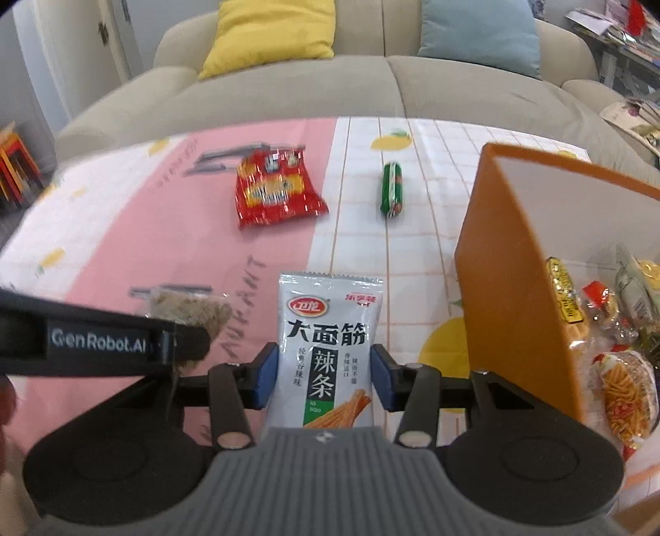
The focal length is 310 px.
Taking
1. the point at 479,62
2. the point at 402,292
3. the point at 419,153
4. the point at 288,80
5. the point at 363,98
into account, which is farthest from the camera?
the point at 479,62

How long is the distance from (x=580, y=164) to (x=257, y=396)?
0.259 m

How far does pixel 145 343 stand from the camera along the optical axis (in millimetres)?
77

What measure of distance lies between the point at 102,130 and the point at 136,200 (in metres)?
0.524

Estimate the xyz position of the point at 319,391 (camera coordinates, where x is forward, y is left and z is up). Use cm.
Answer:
(12.7, 0.3, -4.9)

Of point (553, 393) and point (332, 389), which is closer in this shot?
point (553, 393)

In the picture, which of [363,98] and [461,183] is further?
[363,98]

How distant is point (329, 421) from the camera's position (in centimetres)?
12.1

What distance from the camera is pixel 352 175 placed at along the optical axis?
357 mm

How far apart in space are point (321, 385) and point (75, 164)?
85.8 centimetres

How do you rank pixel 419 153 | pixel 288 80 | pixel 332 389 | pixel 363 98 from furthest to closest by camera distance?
pixel 288 80 > pixel 363 98 > pixel 419 153 > pixel 332 389

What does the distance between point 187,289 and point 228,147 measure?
285 millimetres

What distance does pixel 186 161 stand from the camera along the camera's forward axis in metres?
0.432

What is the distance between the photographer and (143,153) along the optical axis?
495 millimetres

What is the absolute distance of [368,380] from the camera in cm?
13.1

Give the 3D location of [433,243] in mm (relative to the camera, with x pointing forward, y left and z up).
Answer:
(275, -100, 32)

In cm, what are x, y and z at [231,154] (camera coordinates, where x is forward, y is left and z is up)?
(42.4, 14.3, 18.6)

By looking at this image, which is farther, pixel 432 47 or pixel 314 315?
pixel 432 47

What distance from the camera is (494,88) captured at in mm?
570

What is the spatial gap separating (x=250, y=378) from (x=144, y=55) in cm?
178.8

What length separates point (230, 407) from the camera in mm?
67

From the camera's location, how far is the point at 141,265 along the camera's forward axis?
292mm

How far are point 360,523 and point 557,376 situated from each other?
97 mm
